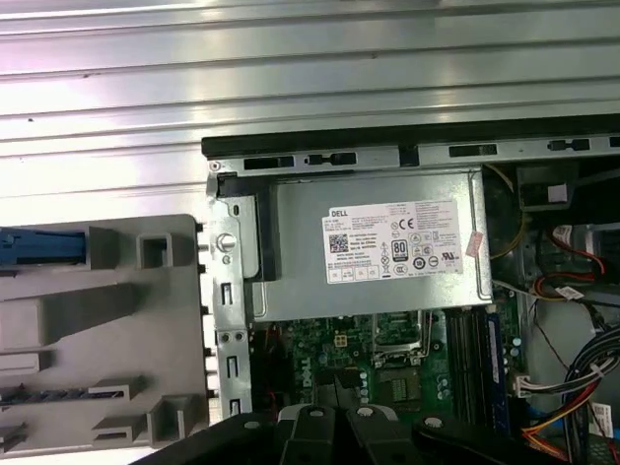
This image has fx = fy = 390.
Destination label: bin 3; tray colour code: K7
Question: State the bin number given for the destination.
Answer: The destination is bin 3.

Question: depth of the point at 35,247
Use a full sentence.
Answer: The scene depth at the point at 35,247 is 10.6 in.

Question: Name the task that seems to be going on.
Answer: Disassembling or servicing a desktop computer

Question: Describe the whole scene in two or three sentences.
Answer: An opened Dell computer lies on a ribbed metal surface, with a labelled metal power supply above a green circuit board and bundles of coloured wires on the right. A grey plastic panel with moulded features and a blue part sits on the left. Dark gripper fingers reach in from the bottom edge.

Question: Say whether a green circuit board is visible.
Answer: Yes, it is visible.

